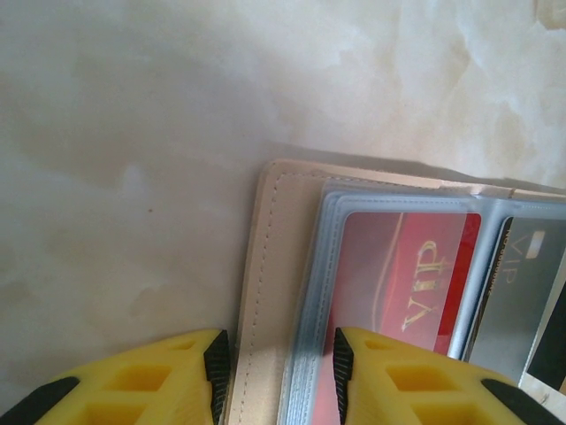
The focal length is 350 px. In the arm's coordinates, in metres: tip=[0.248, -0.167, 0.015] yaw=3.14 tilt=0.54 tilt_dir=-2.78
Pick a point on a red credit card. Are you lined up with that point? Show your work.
Red credit card: pixel (403, 261)
Spot straight below the gripper: (277, 340)
Offset right in the image ≈ 0.038 m
Offset up in the image ≈ 0.017 m
Image right, in the arm's axes = (cos(yaw), sin(yaw)) = (cos(3.14), sin(3.14)) = (-1.000, 0.002)
Image up, in the arm's axes = (-sin(yaw), cos(yaw)) = (-0.002, -1.000)
Move = offset right × image right + offset up × image up = 0.038 × (-1.000, 0.002) + 0.017 × (-0.002, -1.000) = (-0.038, -0.017) m
Target = tip + move = (0.248, -0.167) + (-0.038, -0.017) = (0.210, -0.184) m
Length of the move = √((-0.038)² + (-0.017)²) = 0.042 m
Lined up (within 0.02 m)? 0.042 ≥ 0.02, so no
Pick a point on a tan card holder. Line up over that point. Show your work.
Tan card holder: pixel (289, 189)
Spot straight below the gripper: (277, 340)
Offset right in the image ≈ 0.003 m
Offset up in the image ≈ 0.041 m
Image right, in the arm's axes = (cos(yaw), sin(yaw)) = (cos(3.14), sin(3.14)) = (-1.000, 0.002)
Image up, in the arm's axes = (-sin(yaw), cos(yaw)) = (-0.002, -1.000)
Move = offset right × image right + offset up × image up = 0.003 × (-1.000, 0.002) + 0.041 × (-0.002, -1.000) = (-0.003, -0.041) m
Target = tip + move = (0.248, -0.167) + (-0.003, -0.041) = (0.245, -0.208) m
Length of the move = √((-0.003)² + (-0.041)²) = 0.041 m
Already lined up (within 0.02 m)? 0.041 ≥ 0.02, so no
